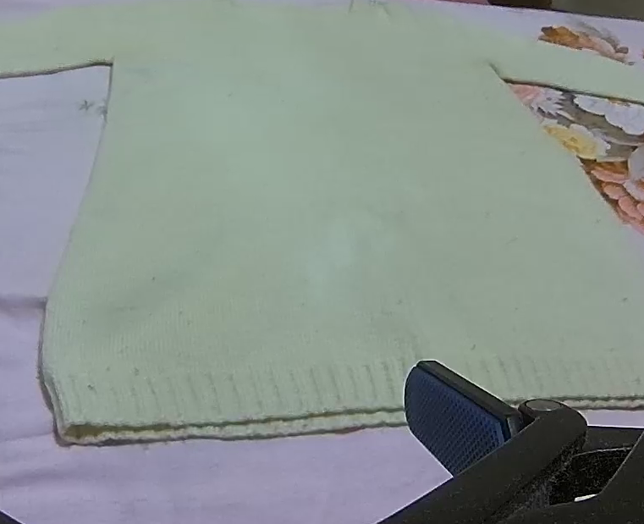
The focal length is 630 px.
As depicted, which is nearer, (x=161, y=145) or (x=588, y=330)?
(x=588, y=330)

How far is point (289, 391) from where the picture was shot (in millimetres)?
294

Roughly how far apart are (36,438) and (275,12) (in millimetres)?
580

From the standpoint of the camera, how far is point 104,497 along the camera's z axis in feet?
0.77

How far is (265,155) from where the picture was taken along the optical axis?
45.2 centimetres

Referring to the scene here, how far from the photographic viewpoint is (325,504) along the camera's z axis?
0.828 feet

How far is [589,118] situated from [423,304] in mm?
368

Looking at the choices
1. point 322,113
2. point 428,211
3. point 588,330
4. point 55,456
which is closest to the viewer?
point 55,456

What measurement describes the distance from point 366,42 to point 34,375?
1.672ft

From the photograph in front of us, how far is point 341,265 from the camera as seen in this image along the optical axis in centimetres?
37.1

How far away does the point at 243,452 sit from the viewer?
0.872 ft

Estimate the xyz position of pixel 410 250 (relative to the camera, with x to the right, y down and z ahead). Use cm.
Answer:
(5.4, -0.6, 39.0)

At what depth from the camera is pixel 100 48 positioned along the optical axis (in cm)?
56.3

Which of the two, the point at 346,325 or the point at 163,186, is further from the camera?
the point at 163,186

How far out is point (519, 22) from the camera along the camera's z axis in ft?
2.67

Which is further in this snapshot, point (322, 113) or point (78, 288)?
point (322, 113)

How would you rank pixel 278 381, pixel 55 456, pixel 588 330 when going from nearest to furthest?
pixel 55 456 → pixel 278 381 → pixel 588 330

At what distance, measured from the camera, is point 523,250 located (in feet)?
1.33

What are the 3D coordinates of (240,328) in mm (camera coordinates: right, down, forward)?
(-41, 34, 320)

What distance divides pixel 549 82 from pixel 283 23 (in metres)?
0.30

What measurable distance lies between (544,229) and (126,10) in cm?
50.0

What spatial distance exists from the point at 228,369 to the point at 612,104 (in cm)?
55.4

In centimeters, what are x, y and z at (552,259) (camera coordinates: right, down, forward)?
(15.4, 0.0, 40.4)
